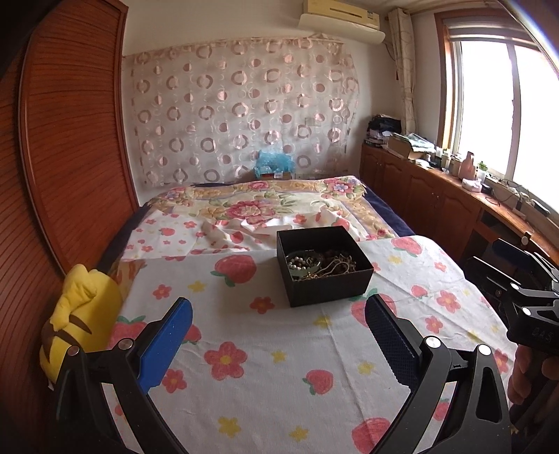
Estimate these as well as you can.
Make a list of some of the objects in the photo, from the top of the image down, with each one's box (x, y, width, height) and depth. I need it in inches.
- beige curtain: [123, 36, 236, 150]; 65.4 in
- cardboard box: [387, 135, 37, 25]; 58.4 in
- wooden cabinet: [360, 148, 23, 46]; 80.3 in
- blue plastic bag: [254, 151, 41, 27]; 79.7 in
- wooden cabinet: [377, 153, 33, 63]; 66.5 in
- wooden cabinet: [401, 166, 41, 72]; 53.1 in
- cardboard box: [260, 171, 32, 10]; 76.4 in
- floral blanket: [122, 176, 274, 85]; 40.0 in
- wooden cabinet: [433, 186, 48, 76]; 41.3 in
- black box: [277, 226, 96, 81]; 11.4 in
- floral blanket: [109, 236, 406, 218]; 8.7 in

